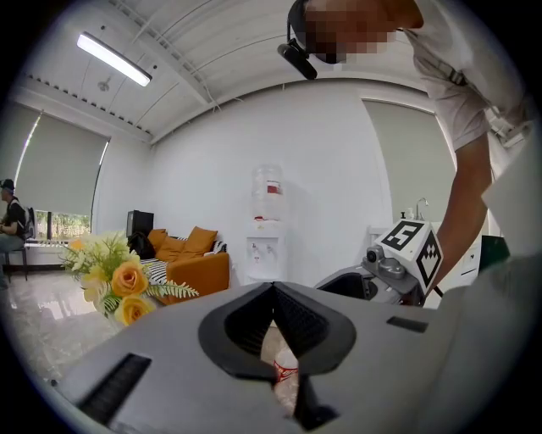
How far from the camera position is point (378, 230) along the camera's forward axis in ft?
2.71

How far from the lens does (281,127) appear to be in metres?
1.33

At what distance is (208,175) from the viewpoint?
1584 millimetres

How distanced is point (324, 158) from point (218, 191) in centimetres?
125.6

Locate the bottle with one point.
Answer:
(279, 359)

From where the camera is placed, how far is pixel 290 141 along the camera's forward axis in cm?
128.2

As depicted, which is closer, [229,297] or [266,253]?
[229,297]

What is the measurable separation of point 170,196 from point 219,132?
4.345 ft

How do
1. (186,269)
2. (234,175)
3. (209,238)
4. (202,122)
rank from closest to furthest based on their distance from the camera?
(186,269), (209,238), (234,175), (202,122)

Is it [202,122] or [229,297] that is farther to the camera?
[202,122]

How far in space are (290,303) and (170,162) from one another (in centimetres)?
293.5

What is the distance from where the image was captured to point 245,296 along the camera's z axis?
0.08m

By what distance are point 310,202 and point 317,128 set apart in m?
0.86

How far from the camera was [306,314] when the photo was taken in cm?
6.2

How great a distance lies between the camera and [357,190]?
1044mm

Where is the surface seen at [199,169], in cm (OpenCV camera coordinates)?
(-105.6, -70.2, 166.2)

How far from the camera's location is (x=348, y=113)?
1.11 meters

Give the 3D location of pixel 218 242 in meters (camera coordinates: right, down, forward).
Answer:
(-0.612, 0.286, 1.383)
